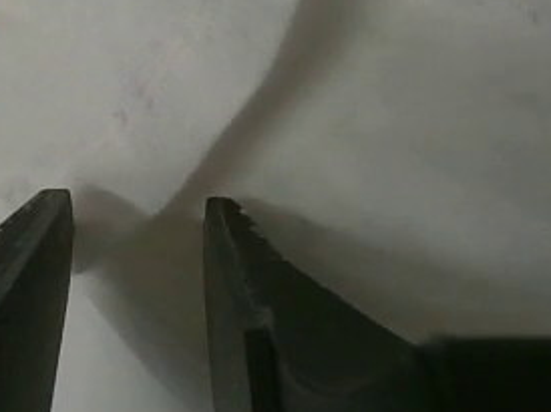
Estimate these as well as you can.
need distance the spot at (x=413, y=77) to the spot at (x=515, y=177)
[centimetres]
About 2.3 centimeters.
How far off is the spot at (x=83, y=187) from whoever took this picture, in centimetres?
About 17.2 centimeters.
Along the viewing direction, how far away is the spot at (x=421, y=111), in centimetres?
About 13.5 centimeters.
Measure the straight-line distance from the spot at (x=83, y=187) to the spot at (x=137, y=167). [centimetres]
About 1.7 centimeters.
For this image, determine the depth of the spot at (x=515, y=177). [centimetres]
About 13.2 centimeters.
